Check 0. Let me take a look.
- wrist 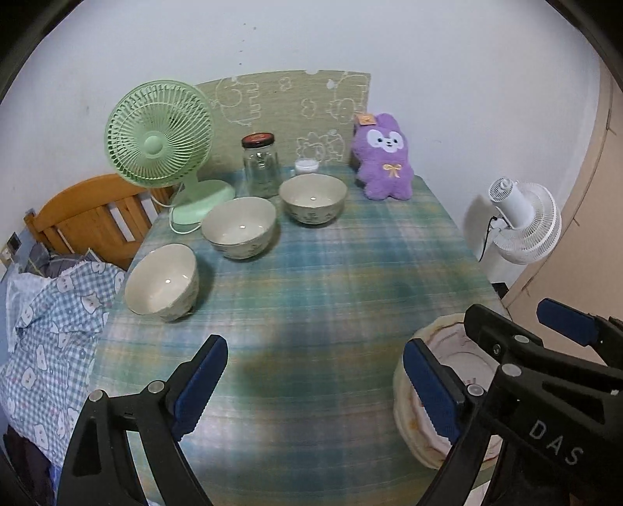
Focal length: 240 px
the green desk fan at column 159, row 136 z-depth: 279 millimeters
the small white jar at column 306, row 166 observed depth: 473 millimeters
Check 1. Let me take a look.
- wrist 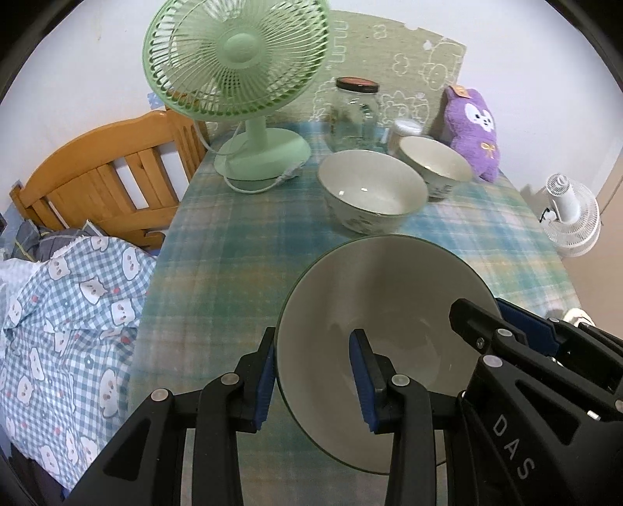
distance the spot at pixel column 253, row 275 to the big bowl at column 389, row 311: 155 millimeters
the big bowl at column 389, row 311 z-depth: 144 millimeters
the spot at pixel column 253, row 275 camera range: 250 millimeters
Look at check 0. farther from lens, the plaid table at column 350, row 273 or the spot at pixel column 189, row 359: the plaid table at column 350, row 273
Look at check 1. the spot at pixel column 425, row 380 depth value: 135 millimeters
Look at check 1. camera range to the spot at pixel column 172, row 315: 218 millimeters
